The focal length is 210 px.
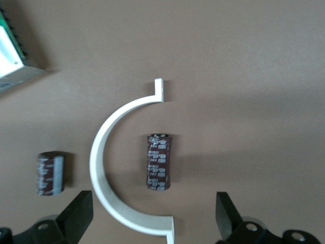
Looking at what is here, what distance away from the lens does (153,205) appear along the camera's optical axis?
10.67 inches

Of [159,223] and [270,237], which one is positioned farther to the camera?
[159,223]

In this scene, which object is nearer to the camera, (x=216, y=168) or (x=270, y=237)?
(x=270, y=237)

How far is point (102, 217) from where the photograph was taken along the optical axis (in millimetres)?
276

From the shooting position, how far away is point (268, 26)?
0.781 ft

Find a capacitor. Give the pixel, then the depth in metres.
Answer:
(159, 161), 0.236 metres

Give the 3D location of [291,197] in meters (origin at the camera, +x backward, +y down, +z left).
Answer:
(-0.261, 0.097, -0.164)

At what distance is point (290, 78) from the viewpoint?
0.244 metres

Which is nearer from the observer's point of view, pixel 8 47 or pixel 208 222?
pixel 8 47

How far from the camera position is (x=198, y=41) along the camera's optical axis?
0.244 metres

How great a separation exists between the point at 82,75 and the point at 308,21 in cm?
27.1

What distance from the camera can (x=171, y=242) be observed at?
25.1 centimetres

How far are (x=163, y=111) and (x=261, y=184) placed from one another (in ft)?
0.507

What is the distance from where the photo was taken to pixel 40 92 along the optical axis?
260mm

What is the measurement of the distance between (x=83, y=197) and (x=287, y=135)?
23.7 centimetres

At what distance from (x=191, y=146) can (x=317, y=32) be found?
0.643 ft

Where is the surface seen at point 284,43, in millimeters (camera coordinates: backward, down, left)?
(-239, -92, -141)

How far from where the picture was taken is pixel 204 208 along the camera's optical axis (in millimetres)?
268
